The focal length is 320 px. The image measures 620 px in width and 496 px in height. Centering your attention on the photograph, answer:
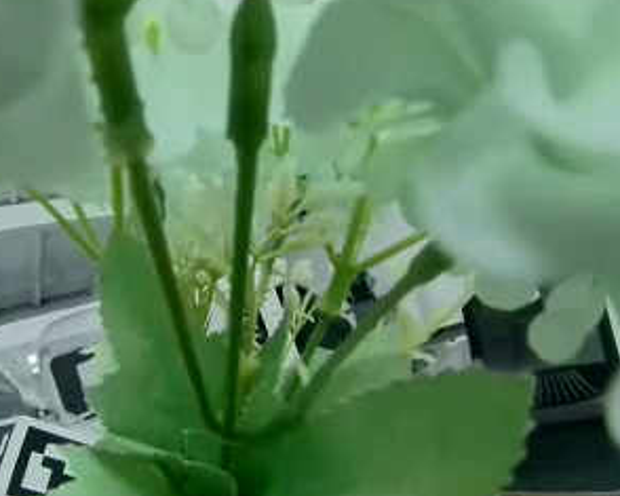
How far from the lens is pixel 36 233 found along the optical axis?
52.3 centimetres

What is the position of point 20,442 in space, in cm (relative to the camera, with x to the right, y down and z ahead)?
(-19.0, 11.9, 12.7)

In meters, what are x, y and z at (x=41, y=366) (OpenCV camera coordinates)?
(-0.574, 0.224, 0.498)

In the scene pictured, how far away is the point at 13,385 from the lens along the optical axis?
0.433 m

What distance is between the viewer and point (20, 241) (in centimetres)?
51.3

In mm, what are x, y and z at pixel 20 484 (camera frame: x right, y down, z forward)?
(-183, 142, 111)

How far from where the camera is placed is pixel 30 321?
77.5cm

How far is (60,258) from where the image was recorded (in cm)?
66.3

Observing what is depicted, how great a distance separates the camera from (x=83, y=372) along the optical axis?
54.5 cm

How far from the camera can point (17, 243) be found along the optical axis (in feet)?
1.681

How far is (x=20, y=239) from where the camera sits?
1.661 feet

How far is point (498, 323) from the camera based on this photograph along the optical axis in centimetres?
108.5
